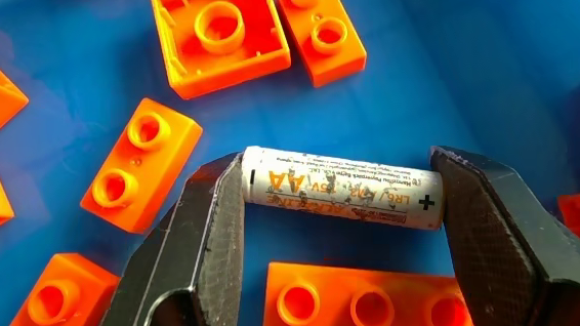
> What depth does the camera see the silver-grey battery at?
[1] 48 mm
[2] 94 mm
[2]
> Estimate the physical length of the silver-grey battery from the picture.
[1] 26 mm
[2] 161 mm
[3] 87 mm
[4] 47 mm
[4]
> Give your best guess for how wide the silver-grey battery is.
14 mm
